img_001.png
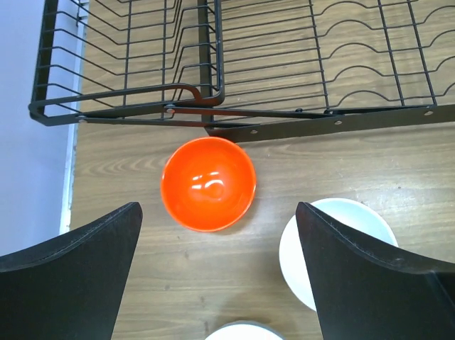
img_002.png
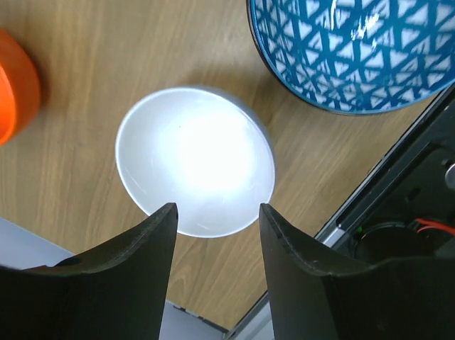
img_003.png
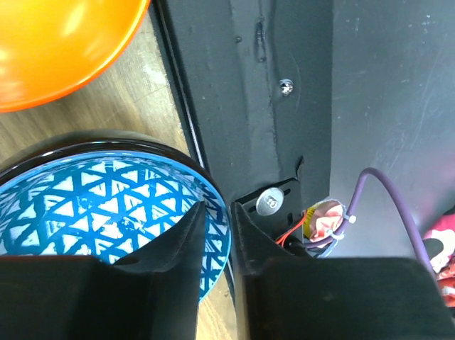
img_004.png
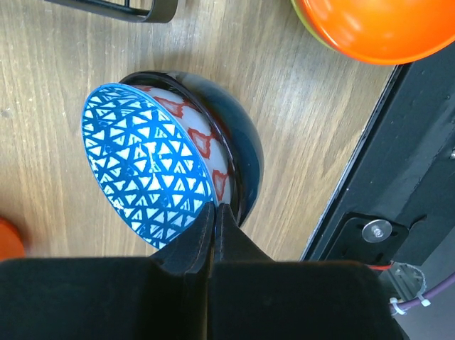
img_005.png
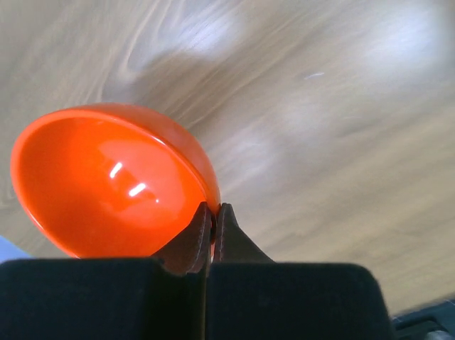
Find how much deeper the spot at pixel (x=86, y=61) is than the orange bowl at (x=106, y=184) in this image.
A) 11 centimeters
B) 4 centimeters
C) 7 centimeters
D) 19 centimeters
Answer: B
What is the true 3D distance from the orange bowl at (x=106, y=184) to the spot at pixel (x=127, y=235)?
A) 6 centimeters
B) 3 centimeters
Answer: B
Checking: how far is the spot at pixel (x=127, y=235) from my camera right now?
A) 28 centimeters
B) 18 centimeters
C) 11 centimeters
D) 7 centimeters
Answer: B
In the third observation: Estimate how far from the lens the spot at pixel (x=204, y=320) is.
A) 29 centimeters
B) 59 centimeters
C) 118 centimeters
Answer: A
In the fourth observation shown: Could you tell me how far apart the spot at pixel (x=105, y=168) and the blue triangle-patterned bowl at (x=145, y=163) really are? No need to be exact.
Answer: 3 centimeters
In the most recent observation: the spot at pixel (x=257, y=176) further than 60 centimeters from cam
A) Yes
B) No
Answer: B
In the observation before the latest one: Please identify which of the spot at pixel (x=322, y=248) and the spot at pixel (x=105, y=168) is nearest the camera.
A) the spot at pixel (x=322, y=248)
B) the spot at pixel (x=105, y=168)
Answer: B
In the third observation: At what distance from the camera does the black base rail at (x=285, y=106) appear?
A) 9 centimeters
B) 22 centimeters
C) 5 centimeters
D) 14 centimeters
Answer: B
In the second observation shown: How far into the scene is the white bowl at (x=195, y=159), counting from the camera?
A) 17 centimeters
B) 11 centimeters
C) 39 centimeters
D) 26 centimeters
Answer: D
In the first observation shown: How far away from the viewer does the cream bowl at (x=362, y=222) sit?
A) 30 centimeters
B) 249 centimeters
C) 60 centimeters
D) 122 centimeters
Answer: A
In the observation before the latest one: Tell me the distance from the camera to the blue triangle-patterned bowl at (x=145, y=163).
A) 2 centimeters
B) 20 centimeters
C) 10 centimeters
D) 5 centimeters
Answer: B
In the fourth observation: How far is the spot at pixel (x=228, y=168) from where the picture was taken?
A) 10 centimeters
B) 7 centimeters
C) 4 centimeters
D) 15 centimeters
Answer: D
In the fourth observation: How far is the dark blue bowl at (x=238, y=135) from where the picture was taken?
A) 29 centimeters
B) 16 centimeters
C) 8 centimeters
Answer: B
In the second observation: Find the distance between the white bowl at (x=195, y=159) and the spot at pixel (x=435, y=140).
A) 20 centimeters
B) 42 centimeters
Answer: A
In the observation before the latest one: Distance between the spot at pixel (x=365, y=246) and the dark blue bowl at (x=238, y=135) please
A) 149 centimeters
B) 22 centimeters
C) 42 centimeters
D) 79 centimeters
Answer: B
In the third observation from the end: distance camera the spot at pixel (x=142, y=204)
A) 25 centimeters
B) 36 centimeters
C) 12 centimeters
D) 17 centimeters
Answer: D
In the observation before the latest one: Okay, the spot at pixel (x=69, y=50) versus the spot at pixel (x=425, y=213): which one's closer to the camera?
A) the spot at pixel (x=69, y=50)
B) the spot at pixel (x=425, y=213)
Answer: A
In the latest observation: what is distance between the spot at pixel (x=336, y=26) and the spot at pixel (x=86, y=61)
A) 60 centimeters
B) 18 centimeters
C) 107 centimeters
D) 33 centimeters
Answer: B
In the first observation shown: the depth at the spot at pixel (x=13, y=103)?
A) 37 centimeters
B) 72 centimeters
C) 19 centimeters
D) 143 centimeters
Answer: A
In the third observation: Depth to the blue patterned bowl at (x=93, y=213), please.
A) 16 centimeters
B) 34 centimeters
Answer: A
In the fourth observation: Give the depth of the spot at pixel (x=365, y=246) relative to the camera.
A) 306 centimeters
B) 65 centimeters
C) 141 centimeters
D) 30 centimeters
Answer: D
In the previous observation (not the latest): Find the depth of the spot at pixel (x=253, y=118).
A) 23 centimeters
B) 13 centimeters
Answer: A
